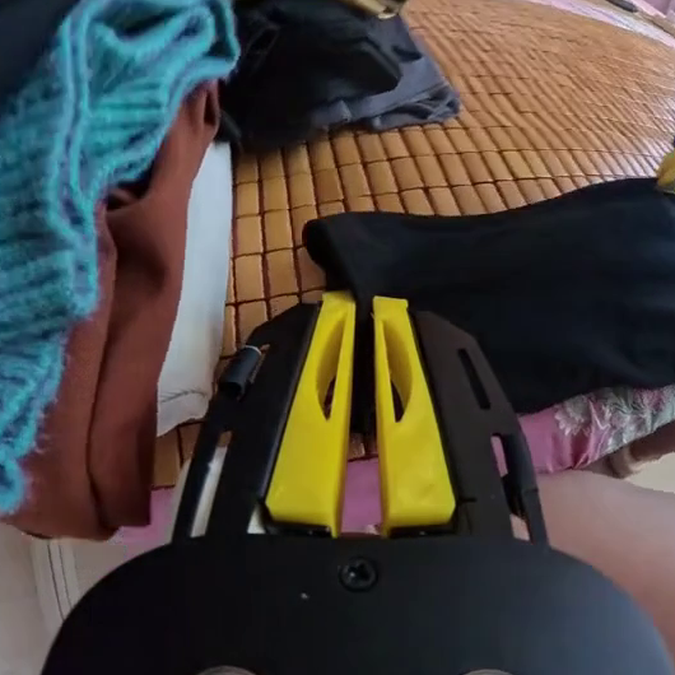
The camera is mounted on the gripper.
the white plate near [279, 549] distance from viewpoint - White plate not visible.
the bamboo mat near [532, 102] distance from viewpoint - 0.39 m.
